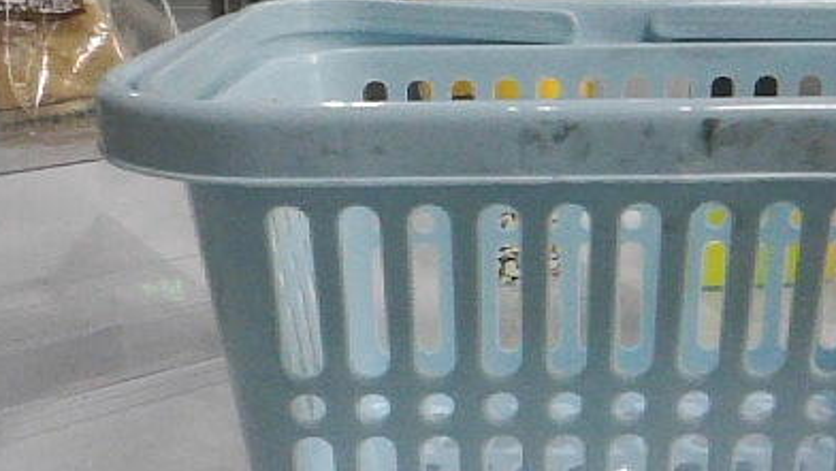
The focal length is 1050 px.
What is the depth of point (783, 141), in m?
0.255
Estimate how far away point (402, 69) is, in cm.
45.8
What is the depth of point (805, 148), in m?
0.256
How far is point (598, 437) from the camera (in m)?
0.315
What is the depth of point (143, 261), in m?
0.702
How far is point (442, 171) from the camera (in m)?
0.257
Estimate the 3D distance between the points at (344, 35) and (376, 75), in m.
0.023
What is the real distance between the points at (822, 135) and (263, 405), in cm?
17.6
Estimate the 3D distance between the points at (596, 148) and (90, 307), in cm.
46.7
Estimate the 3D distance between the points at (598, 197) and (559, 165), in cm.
2.6
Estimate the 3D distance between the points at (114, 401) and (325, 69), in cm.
19.7
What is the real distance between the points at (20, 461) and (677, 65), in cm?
33.6
